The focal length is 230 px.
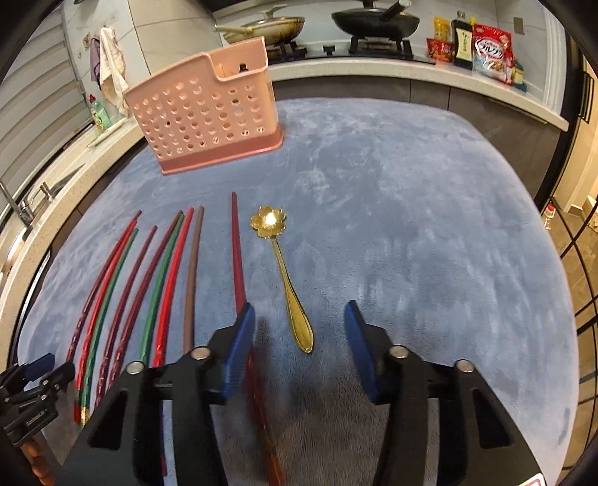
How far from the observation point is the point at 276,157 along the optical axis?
0.255 m

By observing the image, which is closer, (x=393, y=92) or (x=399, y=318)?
(x=399, y=318)

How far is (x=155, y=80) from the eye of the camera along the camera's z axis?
169mm

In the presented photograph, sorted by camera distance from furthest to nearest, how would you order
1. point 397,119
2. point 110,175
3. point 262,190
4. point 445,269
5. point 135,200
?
point 110,175
point 397,119
point 135,200
point 262,190
point 445,269

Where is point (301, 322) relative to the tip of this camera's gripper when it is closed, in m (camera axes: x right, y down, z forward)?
(0.000, 0.006, 0.004)

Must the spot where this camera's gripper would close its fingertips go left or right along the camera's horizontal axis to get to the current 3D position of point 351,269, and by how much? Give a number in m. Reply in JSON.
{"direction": "right", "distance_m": 0.033}

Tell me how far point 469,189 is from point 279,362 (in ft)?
0.752

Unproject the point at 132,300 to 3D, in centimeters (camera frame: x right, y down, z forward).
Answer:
(-14.8, 4.3, 16.2)

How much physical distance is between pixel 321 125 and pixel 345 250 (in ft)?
0.738

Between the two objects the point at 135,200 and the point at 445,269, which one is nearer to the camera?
the point at 445,269

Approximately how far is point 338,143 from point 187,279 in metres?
0.222

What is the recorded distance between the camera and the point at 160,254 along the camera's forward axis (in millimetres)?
186

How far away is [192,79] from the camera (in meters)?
0.179

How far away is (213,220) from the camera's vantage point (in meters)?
0.203

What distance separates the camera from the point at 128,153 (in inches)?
16.42

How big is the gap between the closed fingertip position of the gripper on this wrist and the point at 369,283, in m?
0.048

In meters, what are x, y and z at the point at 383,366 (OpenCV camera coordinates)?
(0.029, 0.040, 0.070)

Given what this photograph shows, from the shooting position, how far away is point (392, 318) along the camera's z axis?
0.416 ft

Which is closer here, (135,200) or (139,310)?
(139,310)

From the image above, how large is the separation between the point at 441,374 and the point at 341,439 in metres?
0.066

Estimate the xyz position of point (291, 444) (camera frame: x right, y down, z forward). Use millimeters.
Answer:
(-5, 103, 91)

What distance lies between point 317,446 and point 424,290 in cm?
11.3

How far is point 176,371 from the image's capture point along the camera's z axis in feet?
0.208

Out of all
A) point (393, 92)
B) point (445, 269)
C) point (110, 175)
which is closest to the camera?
point (445, 269)

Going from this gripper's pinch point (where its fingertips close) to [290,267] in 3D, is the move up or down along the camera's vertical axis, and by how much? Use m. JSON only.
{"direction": "up", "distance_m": 0.025}

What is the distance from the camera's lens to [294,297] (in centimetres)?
14.4

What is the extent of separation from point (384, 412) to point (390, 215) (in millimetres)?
142
